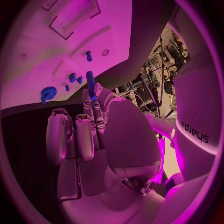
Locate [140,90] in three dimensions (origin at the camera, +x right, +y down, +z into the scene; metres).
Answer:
(0.734, -0.413, 1.385)

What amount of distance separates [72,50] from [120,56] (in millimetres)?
171

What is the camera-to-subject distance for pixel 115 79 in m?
0.43

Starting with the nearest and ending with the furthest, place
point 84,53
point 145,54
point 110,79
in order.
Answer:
point 84,53
point 145,54
point 110,79

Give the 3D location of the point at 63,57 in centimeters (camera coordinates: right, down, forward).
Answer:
(-11.1, -10.3, 10.2)

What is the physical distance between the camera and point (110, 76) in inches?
13.64

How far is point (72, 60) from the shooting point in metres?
0.12

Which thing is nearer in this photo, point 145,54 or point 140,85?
point 145,54

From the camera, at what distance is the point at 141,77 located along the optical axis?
0.58 metres

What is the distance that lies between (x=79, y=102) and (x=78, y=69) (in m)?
0.42

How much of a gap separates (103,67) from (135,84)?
1.27m

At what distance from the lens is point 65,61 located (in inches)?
4.48

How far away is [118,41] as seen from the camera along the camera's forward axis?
13.3 centimetres

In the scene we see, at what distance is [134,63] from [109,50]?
0.682ft

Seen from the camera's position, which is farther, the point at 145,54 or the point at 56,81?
the point at 145,54

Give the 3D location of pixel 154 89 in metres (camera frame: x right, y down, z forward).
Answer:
(0.499, -0.201, 0.587)

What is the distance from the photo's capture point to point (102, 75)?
0.30 meters

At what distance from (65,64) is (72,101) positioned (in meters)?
0.35

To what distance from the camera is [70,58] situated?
0.12 m

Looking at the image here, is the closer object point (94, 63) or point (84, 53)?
point (84, 53)

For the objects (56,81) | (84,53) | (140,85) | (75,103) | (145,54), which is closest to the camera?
(84,53)

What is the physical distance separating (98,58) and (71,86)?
15.6 cm

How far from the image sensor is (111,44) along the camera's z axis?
0.14 meters
